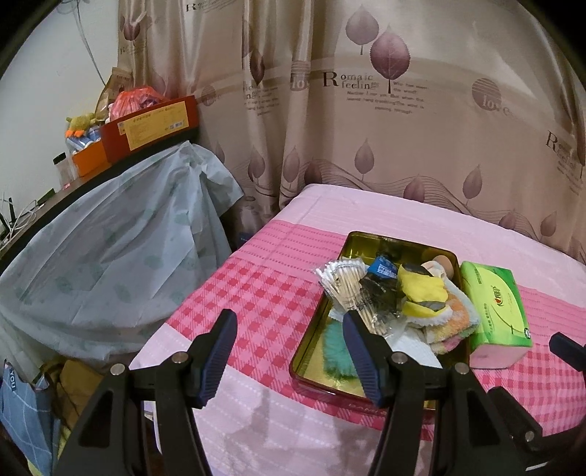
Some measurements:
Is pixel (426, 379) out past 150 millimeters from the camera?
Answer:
No.
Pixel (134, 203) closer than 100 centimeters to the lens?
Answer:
Yes.
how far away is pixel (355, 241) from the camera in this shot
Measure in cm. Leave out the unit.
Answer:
34.0
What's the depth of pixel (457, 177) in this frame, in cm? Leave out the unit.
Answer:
40.8
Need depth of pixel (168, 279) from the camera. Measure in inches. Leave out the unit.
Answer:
26.0
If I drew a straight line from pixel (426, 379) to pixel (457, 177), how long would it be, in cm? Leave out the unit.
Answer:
54.7
